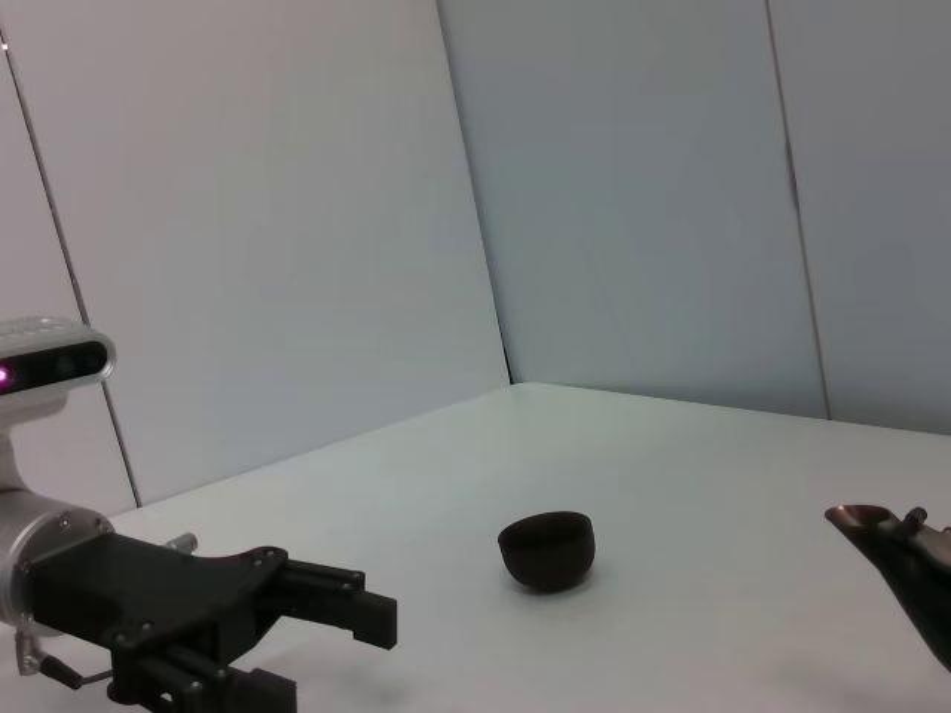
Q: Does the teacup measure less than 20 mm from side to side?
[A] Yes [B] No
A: [B]
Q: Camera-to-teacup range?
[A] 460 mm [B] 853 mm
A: [A]
